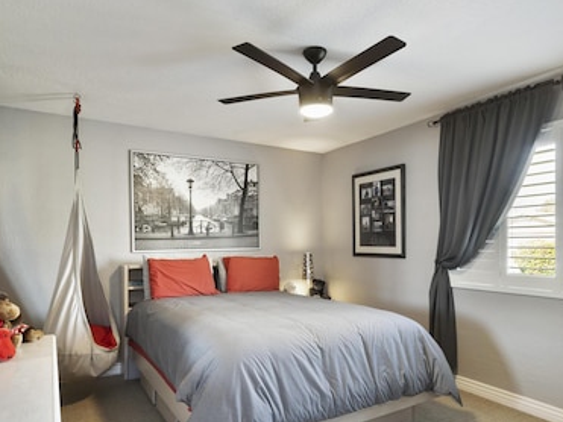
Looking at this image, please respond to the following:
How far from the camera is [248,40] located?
7.73ft

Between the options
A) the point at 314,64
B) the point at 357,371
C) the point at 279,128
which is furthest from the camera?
the point at 279,128

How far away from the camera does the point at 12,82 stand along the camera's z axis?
3.04m

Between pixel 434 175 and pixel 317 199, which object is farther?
pixel 317 199

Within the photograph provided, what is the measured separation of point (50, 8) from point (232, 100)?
99cm

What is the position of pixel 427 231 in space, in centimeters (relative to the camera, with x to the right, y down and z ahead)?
(135, 20, 364)

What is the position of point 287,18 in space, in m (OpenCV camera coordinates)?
(0.04, -0.96, 2.14)

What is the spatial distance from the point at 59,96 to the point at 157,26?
1482mm

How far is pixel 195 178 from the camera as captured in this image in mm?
4265

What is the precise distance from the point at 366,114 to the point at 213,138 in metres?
1.67

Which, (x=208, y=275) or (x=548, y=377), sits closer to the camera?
(x=548, y=377)

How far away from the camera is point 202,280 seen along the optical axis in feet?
12.7

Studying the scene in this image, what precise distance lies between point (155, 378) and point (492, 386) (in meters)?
2.54

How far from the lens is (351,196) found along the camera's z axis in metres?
4.59

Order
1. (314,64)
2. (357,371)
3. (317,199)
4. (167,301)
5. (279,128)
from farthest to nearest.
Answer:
1. (317,199)
2. (279,128)
3. (167,301)
4. (314,64)
5. (357,371)

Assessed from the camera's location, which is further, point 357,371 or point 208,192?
point 208,192

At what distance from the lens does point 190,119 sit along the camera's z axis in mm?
3780

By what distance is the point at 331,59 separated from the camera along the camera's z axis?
2583 millimetres

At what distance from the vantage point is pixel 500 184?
292cm

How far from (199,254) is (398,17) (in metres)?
2.95

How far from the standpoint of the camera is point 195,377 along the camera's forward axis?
194 cm

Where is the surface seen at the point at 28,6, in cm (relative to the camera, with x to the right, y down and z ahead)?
(-121, -97, 211)

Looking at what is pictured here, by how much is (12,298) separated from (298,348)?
2.69 metres
